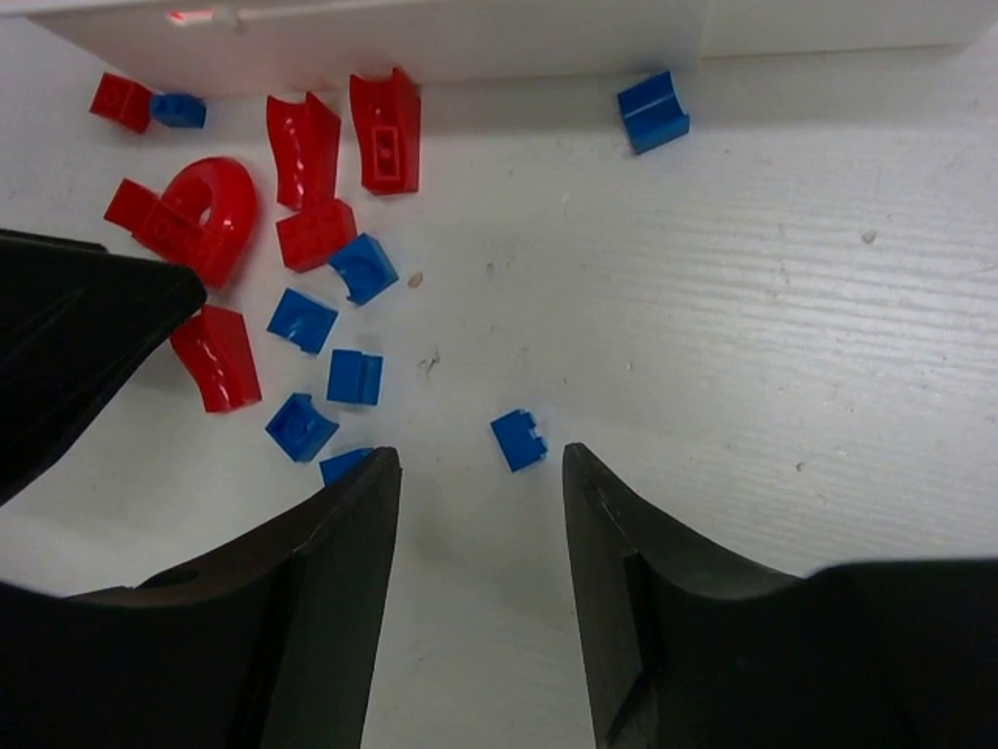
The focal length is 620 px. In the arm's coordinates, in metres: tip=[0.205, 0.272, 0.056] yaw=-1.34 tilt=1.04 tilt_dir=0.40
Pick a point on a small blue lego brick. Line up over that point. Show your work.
Small blue lego brick: at (515, 429)
Spot straight below the gripper: (512, 459)
Offset right in the image: about 0.001 m
Offset up in the image: about 0.009 m
Image right, in the arm's axes = (cos(yaw), sin(yaw)) = (cos(-1.34), sin(-1.34)) = (0.229, -0.973)
Image up, in the arm's axes = (-sin(yaw), cos(yaw)) = (0.973, 0.229)
Move = offset right * image right + offset up * image up = 0.001 * (0.229, -0.973) + 0.009 * (0.973, 0.229) = (0.009, 0.001) m
Target = tip + move = (0.205, 0.272) + (0.009, 0.001) = (0.214, 0.273) m
Length of the move = sqrt(0.009^2 + 0.001^2) = 0.009 m
Already lined up (within 0.02 m)? 0.009 < 0.02, so yes
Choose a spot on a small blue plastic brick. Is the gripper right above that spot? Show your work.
Small blue plastic brick: at (657, 120)
Spot straight below the gripper: (512, 459)
Offset right in the image: about 0.045 m
Offset up in the image: about 0.094 m
Image right, in the arm's axes = (cos(yaw), sin(yaw)) = (cos(-1.34), sin(-1.34)) = (0.229, -0.973)
Image up, in the arm's axes = (-sin(yaw), cos(yaw)) = (0.973, 0.229)
Move = offset right * image right + offset up * image up = 0.045 * (0.229, -0.973) + 0.094 * (0.973, 0.229) = (0.102, -0.022) m
Target = tip + move = (0.205, 0.272) + (0.102, -0.022) = (0.307, 0.250) m
Length of the move = sqrt(0.102^2 + (-0.022)^2) = 0.104 m
Lined up (within 0.02 m)? 0.104 >= 0.02, so no
